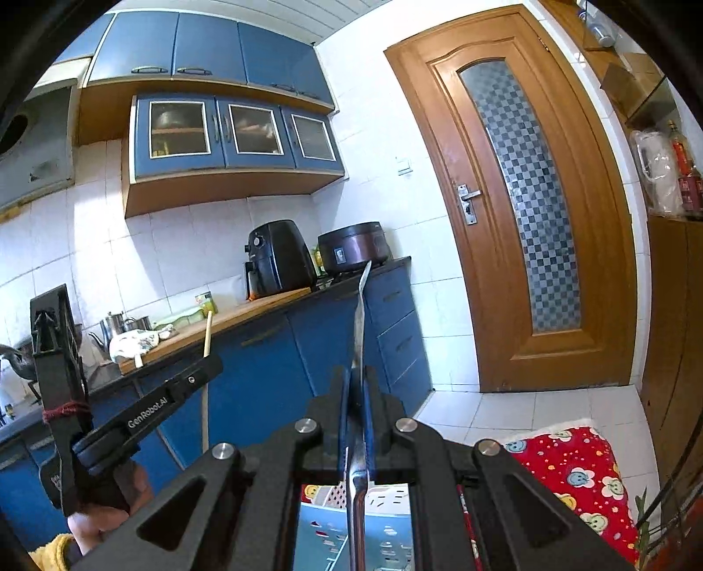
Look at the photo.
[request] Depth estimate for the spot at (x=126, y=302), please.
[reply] approx. 76.9 centimeters
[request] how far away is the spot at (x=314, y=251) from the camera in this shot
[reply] approx. 155.6 centimeters
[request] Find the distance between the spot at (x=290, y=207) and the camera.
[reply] approx. 145.0 centimeters
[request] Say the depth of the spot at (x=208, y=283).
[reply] approx. 106.2 centimeters
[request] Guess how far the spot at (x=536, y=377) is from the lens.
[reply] approx. 106.4 centimeters
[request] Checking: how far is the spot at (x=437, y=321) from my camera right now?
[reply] approx. 135.6 centimeters
